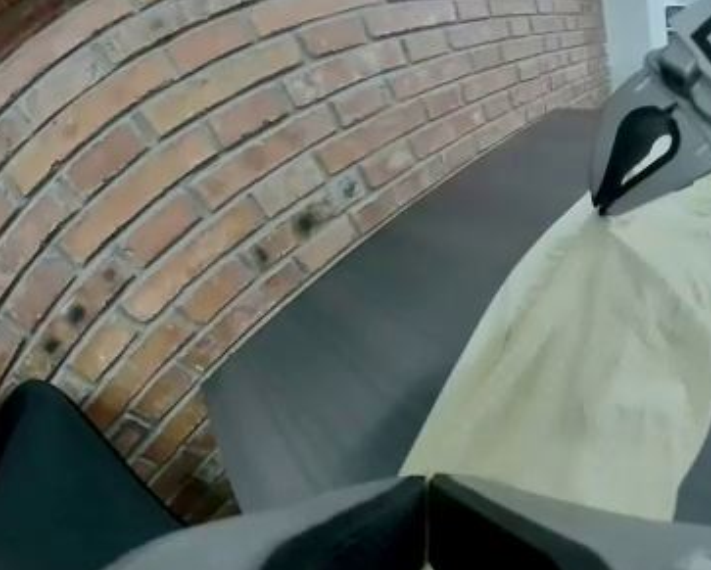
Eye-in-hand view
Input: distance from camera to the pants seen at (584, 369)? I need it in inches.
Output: 7.6 in
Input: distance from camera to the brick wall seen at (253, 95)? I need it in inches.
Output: 15.7 in
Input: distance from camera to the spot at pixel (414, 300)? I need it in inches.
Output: 14.5 in
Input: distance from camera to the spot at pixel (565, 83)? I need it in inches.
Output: 29.3 in
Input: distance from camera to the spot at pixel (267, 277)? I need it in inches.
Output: 19.0 in
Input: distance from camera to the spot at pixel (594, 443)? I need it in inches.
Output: 5.7 in
